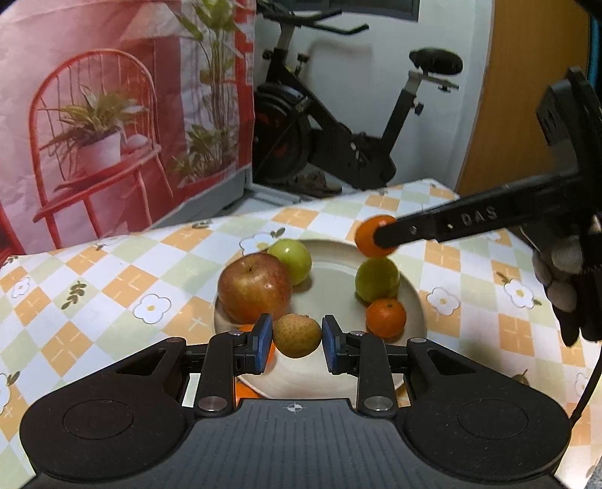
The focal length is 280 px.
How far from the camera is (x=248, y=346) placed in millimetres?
110

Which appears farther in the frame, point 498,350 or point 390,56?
point 390,56

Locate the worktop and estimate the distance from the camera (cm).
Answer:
(113,286), 28.6 cm

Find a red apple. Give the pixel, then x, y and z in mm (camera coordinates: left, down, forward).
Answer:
(254, 288), at (33, 27, 225)

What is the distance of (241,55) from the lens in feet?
2.950

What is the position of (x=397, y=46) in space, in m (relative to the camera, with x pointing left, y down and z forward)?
(-0.475, -0.966, 0.974)

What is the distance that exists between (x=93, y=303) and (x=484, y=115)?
94.1cm

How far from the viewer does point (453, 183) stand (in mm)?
1202

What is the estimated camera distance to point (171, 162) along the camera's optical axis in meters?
0.846

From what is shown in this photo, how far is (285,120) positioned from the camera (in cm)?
115.0

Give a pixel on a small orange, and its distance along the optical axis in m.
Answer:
[386,318], 0.236 m

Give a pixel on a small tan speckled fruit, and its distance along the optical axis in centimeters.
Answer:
(295, 336), 14.3 centimeters

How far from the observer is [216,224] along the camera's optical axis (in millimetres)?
396

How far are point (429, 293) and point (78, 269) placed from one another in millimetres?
452

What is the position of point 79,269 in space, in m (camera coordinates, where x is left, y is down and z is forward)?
(0.294, 0.021, 0.301)

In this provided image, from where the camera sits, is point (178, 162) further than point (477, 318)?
Yes

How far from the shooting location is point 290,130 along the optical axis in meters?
1.183

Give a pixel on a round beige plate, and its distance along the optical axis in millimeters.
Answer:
(416,297), 260 millimeters

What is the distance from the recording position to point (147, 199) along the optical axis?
806 mm

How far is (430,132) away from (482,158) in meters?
0.603

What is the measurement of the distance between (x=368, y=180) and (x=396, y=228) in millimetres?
1066

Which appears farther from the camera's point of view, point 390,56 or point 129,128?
point 390,56
